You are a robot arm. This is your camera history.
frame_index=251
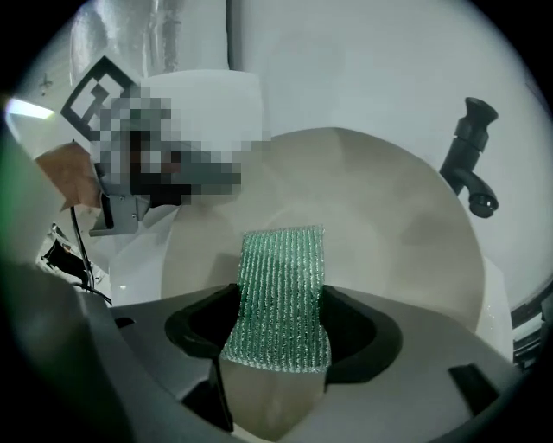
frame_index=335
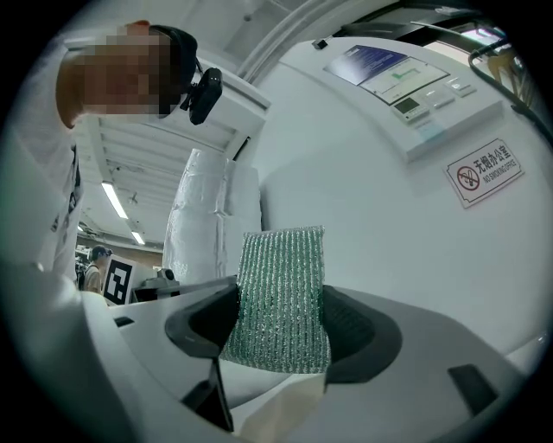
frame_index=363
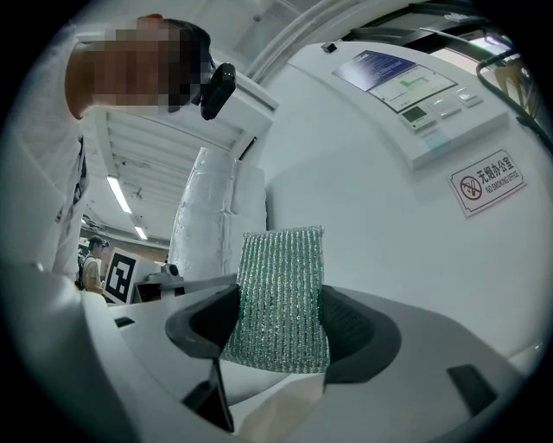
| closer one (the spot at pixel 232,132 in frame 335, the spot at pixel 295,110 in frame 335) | the spot at pixel 295,110 in frame 335 |
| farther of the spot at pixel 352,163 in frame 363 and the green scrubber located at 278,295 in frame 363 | the spot at pixel 352,163 in frame 363 |
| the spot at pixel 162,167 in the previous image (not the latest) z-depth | 58.0 in |
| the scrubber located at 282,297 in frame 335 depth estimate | 3.4 in |
